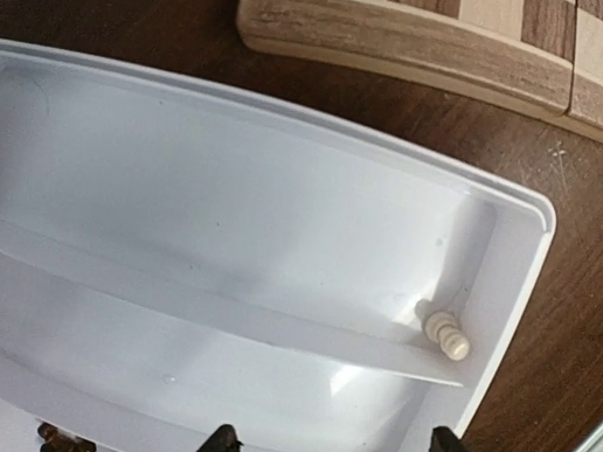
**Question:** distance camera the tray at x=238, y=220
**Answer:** Somewhere near 16.7 cm.

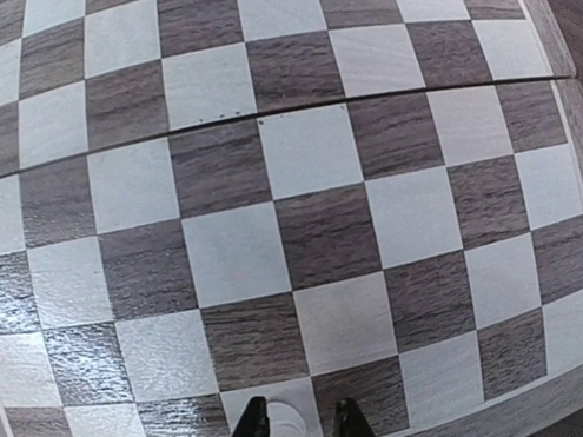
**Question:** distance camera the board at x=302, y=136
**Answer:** Somewhere near 13.0 cm.

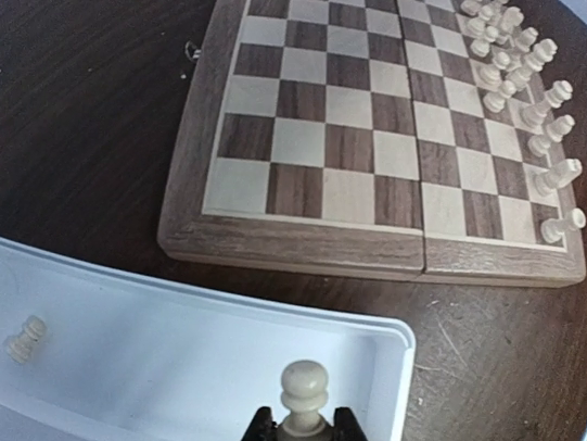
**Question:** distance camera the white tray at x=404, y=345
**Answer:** Somewhere near 16.2 cm.

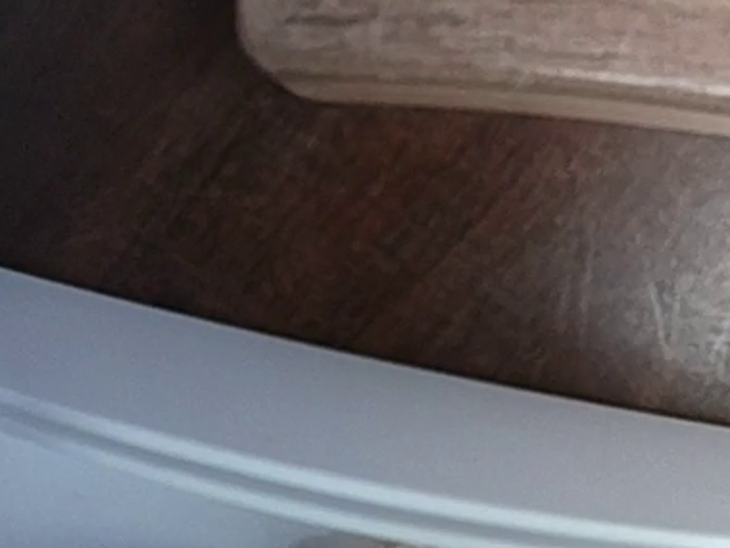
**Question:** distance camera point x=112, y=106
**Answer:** Somewhere near 9.5 cm.

